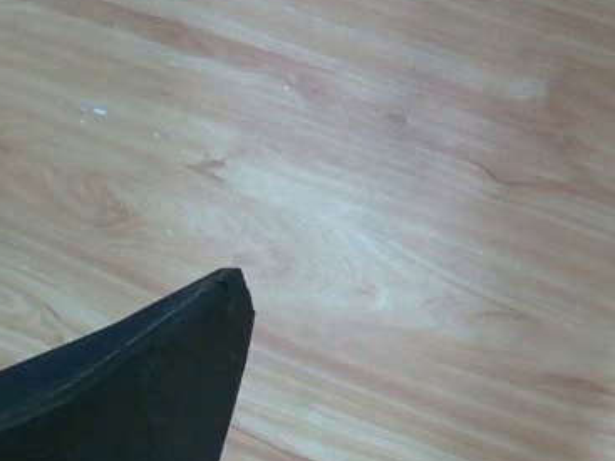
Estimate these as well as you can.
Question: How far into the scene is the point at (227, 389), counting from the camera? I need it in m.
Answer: 0.139 metres

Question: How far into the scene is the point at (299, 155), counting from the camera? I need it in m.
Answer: 0.386 metres

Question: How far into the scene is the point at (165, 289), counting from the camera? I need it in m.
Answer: 0.432 metres

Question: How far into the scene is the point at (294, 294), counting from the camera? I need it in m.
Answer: 0.397 metres

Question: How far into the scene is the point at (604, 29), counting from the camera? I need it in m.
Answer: 0.311 metres

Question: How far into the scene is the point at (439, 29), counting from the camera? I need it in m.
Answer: 0.345 metres

